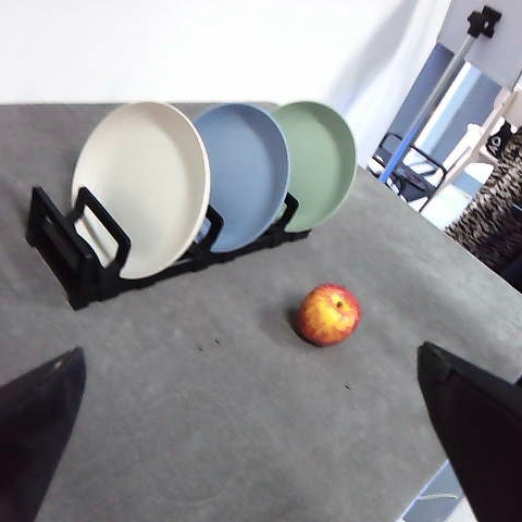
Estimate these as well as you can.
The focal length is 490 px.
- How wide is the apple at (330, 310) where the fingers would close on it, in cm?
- 6.9 cm
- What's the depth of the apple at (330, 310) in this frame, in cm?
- 59.2 cm
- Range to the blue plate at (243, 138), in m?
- 0.664 m
